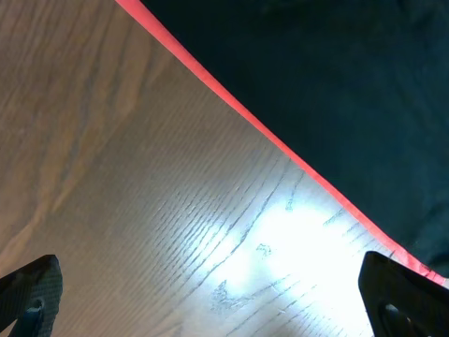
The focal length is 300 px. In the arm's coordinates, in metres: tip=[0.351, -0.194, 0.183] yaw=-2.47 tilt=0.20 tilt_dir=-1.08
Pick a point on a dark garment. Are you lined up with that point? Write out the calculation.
Dark garment: pixel (371, 79)
Where the gripper would land: (201, 157)
Gap right in the image: about 0.147 m
Gap up in the image: about 0.071 m
Image right, in the arm's axes = (cos(yaw), sin(yaw)) = (cos(-2.47), sin(-2.47)) = (-0.783, -0.622)
Image up, in the arm's axes = (-sin(yaw), cos(yaw)) = (0.622, -0.783)
Move = gap right * image right + gap up * image up = 0.147 * (-0.783, -0.622) + 0.071 * (0.622, -0.783) = (-0.071, -0.147) m
Goal = tip + move = (0.351, -0.194) + (-0.071, -0.147) = (0.280, -0.341) m
Distance to move = sqrt((-0.071)^2 + (-0.147)^2) = 0.163 m
Lined up (within 0.02 m)? 0.163 >= 0.02, so no
